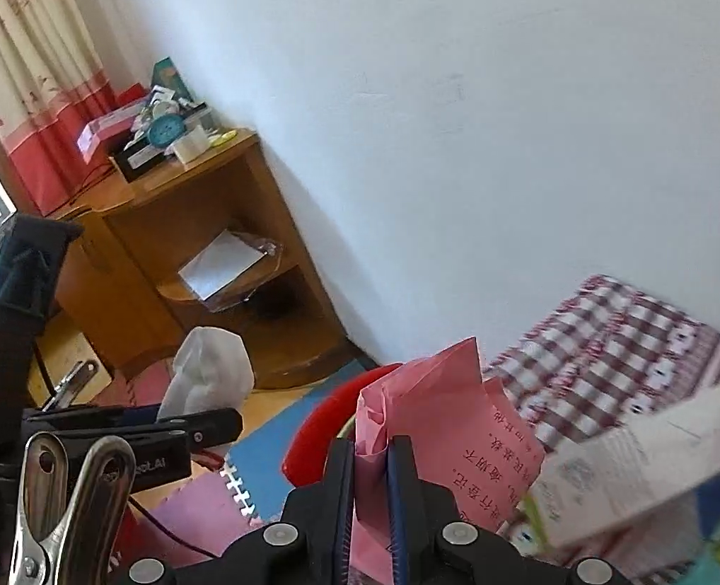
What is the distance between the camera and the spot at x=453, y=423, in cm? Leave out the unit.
14.3
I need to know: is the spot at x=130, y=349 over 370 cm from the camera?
no
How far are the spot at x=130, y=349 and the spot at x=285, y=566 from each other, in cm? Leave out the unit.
189.3
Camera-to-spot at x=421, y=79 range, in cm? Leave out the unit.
41.0
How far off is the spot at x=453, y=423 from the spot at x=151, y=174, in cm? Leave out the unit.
116.0
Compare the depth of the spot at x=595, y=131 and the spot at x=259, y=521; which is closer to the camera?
spot at x=595, y=131
